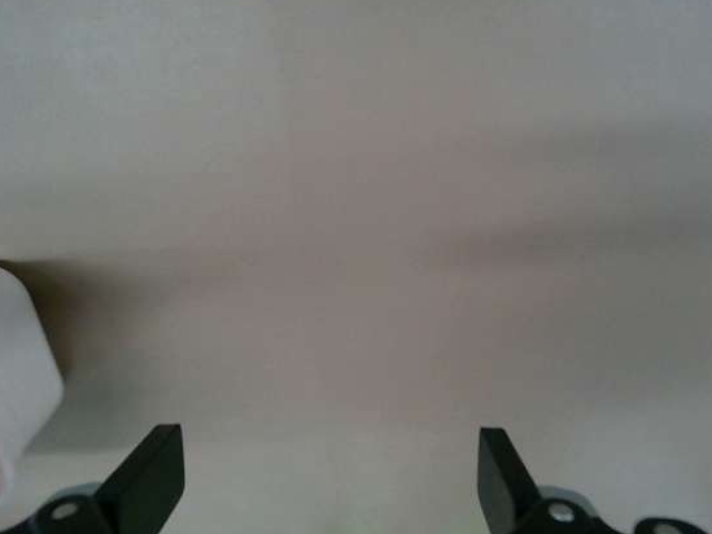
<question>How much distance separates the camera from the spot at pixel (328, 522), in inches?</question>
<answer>around 27 inches</answer>
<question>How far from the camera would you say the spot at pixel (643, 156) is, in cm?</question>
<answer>around 48 centimeters</answer>
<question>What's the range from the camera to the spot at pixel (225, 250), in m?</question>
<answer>around 0.53 meters</answer>
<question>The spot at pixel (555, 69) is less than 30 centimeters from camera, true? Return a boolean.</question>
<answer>false</answer>
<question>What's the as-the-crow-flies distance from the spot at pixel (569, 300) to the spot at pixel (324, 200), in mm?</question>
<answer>around 286 millimeters</answer>
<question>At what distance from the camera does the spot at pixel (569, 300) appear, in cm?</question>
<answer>around 54 centimeters</answer>
